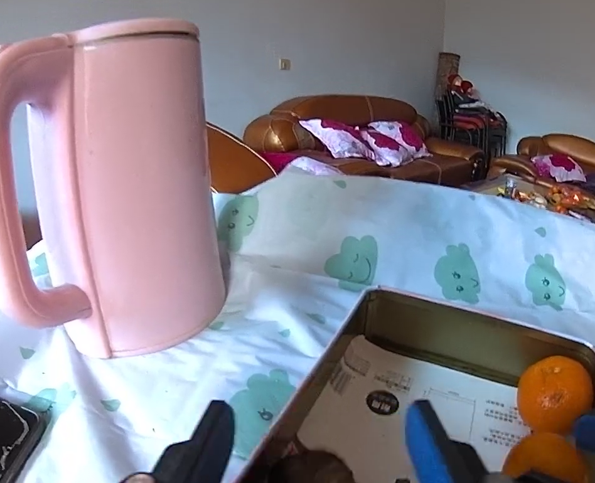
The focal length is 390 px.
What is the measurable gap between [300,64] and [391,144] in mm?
969

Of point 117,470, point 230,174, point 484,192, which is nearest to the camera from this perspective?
point 117,470

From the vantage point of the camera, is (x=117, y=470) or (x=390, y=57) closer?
(x=117, y=470)

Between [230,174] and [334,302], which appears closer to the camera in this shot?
[334,302]

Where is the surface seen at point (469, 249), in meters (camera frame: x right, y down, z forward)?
(0.162, 0.004, 0.340)

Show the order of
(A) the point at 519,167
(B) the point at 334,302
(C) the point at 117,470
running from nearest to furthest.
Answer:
(C) the point at 117,470
(B) the point at 334,302
(A) the point at 519,167

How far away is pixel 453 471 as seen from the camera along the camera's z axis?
2.80 inches

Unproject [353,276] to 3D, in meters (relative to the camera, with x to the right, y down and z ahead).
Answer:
(0.048, 0.030, 0.332)

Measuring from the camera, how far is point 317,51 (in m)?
2.92

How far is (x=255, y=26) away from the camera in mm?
2478

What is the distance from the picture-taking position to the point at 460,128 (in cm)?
377.2

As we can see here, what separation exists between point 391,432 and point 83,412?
0.17 m

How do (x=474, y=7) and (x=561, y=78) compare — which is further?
(x=474, y=7)

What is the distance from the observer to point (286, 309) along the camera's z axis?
0.27 metres

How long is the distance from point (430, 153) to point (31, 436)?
3.46 meters

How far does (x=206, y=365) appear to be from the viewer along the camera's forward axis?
228 mm

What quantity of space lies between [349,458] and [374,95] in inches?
147.04

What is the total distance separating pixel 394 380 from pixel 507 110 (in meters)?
4.58

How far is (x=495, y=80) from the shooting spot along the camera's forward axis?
380.3 cm

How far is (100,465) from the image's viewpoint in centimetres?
14.8

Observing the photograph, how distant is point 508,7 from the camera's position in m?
3.41

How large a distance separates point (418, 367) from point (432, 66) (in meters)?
4.67

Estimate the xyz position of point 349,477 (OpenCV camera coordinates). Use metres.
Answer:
(0.020, 0.093, 0.130)
